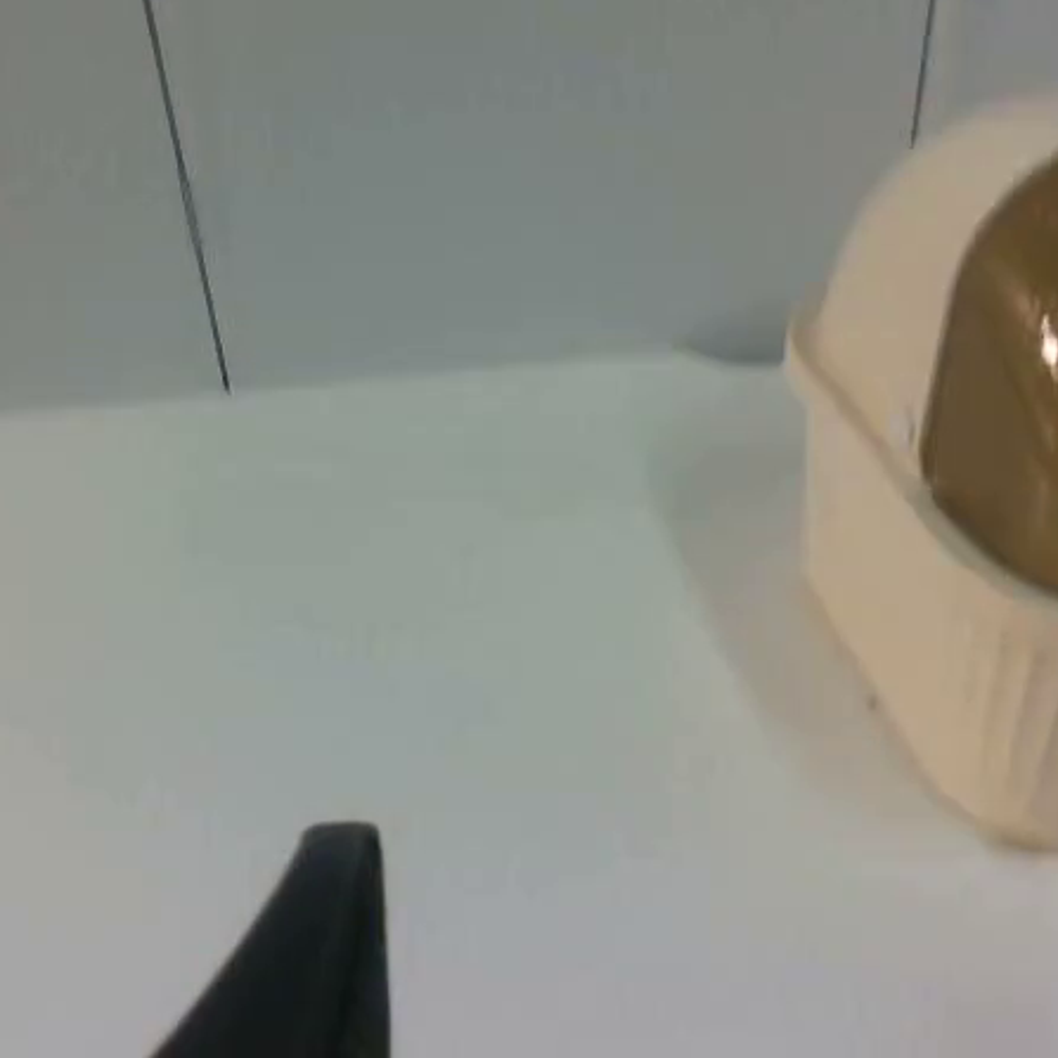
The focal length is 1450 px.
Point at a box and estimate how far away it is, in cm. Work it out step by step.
Location: (976, 630)
Edges: (976, 114), (976, 822)
Span in the image = 822 - 114 = 708 px
Actual span: about 26.6 cm
Distance = focal length * actual span / span in the image = 1450 * 26.6 / 708 = 54.5 cm
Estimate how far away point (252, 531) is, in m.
0.770
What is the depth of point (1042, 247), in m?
0.492
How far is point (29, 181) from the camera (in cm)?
79.0
